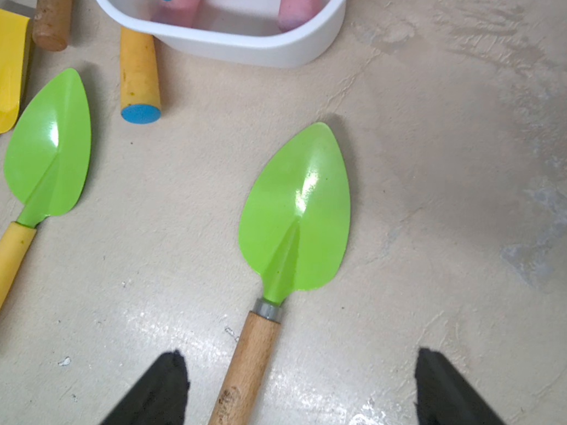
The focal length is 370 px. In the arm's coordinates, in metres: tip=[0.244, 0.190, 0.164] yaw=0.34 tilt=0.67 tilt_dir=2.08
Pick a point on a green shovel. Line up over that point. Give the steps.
Green shovel: pixel (299, 205)
Going straight down, the gripper lands at: (330, 296)
Offset right in the picture ≈ -0.021 m
Offset up in the picture ≈ 0.055 m
Picture right, in the arm's axes = (cos(yaw), sin(yaw)) = (cos(0.34), sin(0.34)) = (0.943, 0.333)
Picture up, in the arm's axes = (-sin(yaw), cos(yaw)) = (-0.333, 0.943)
Move = offset right × picture right + offset up × picture up = -0.021 × (0.943, 0.333) + 0.055 × (-0.333, 0.943) = (-0.038, 0.045) m
New position = tip + move = (0.244, 0.190) + (-0.038, 0.045) = (0.206, 0.235) m
Length of the move = √((-0.038)² + 0.045²) = 0.059 m
Lined up before the move (within 0.02 m)? 0.059 ≥ 0.02, so no
